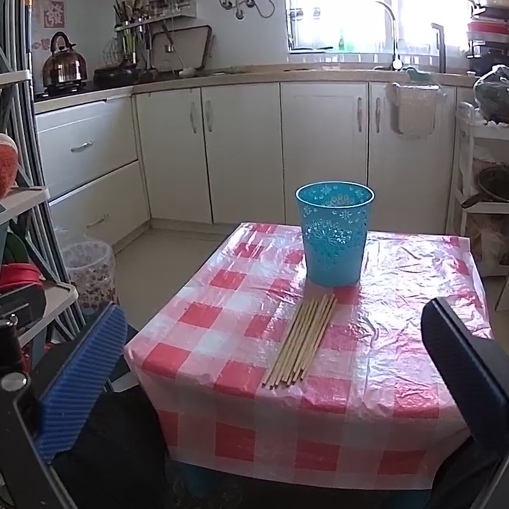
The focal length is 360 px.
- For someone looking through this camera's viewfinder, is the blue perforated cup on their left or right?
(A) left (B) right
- B
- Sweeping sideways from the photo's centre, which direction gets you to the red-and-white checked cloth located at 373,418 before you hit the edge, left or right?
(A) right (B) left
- A
